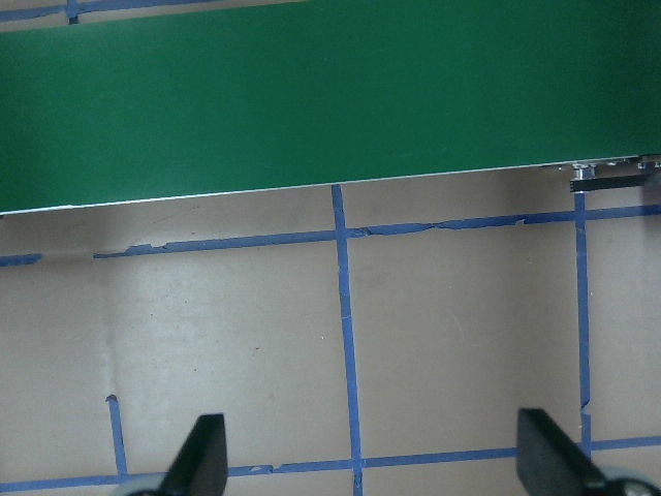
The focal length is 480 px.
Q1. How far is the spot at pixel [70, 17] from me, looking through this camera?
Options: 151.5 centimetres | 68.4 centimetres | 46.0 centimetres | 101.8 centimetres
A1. 46.0 centimetres

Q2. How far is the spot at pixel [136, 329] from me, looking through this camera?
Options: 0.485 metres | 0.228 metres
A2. 0.485 metres

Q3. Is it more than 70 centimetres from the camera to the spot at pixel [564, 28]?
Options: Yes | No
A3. No

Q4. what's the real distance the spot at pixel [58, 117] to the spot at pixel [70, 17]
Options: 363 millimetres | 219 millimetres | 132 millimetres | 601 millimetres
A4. 132 millimetres

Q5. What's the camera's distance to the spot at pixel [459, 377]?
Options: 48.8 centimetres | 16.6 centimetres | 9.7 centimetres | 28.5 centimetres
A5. 48.8 centimetres

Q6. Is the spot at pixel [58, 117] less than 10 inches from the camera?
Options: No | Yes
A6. No

